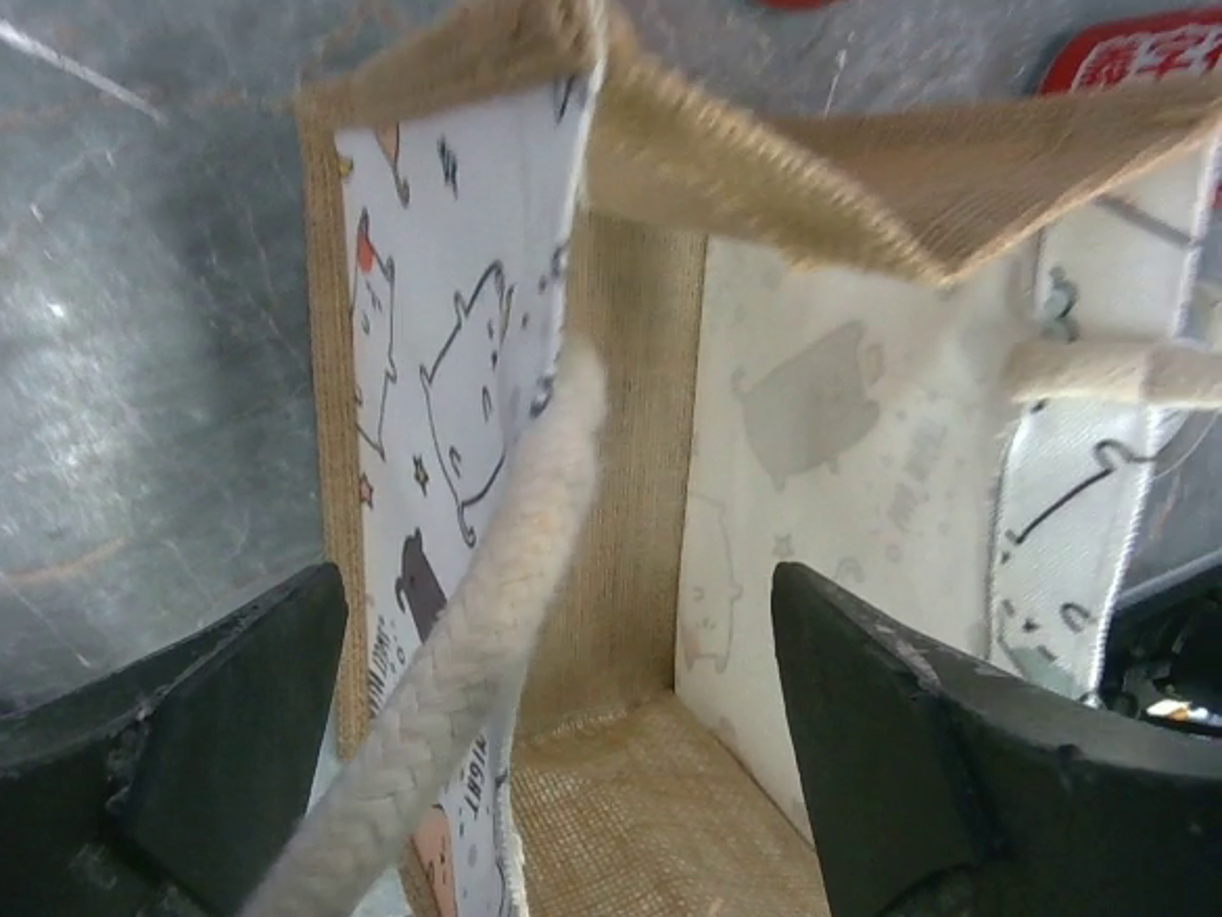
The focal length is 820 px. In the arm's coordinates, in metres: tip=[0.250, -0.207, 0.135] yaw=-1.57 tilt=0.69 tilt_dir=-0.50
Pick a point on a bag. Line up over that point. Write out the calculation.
Bag: pixel (659, 863)
Going straight down, the gripper lands at: (417, 436)
Gap right in the image ≈ 0.040 m
Gap up in the image ≈ -0.102 m
Image right, in the arm's axes = (cos(yaw), sin(yaw)) = (cos(-1.57), sin(-1.57)) = (0.001, -1.000)
Image up, in the arm's axes = (-sin(yaw), cos(yaw)) = (1.000, 0.001)
Move = gap right × image right + gap up × image up = 0.040 × (0.001, -1.000) + (-0.102) × (1.000, 0.001) = (-0.102, -0.040) m
Target = tip + move = (0.250, -0.207) + (-0.102, -0.040) = (0.148, -0.247) m
Length of the move = √((-0.102)² + (-0.040)²) = 0.110 m
Lined up already (within 0.02 m)? 0.110 ≥ 0.02, so no
